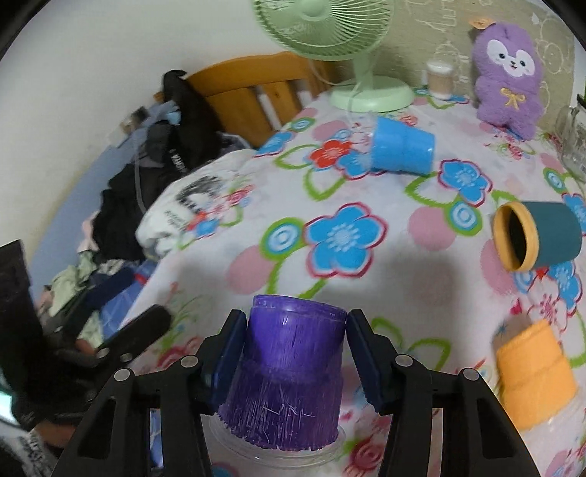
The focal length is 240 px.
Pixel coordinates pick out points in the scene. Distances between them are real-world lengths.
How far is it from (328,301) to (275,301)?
0.392 ft

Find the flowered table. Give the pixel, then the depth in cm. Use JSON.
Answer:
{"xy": [374, 191], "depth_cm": 26.0}

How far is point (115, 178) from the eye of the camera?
2.854 ft

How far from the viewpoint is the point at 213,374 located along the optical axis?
0.07 m

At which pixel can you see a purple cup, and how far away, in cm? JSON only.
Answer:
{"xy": [287, 371], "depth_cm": 8.5}

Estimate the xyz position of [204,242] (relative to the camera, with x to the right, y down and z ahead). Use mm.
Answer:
(-119, 4, 303)

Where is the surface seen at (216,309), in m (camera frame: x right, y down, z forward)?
(-0.084, 0.076, 0.239)

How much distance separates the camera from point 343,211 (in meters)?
0.26

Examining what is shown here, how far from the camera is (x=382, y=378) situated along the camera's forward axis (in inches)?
2.52

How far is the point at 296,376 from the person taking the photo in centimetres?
8.4

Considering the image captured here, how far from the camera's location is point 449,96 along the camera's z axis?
0.33 metres

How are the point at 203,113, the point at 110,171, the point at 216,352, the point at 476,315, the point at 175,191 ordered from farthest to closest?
the point at 110,171, the point at 203,113, the point at 175,191, the point at 476,315, the point at 216,352

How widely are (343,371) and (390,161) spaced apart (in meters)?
0.22

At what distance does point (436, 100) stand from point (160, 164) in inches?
36.14

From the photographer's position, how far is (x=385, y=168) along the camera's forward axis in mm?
254

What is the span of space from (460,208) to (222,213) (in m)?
0.30

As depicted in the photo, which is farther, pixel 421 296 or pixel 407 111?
pixel 407 111

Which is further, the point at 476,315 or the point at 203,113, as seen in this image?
the point at 203,113

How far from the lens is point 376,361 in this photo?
0.07 metres

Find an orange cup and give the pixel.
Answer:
(535, 372)
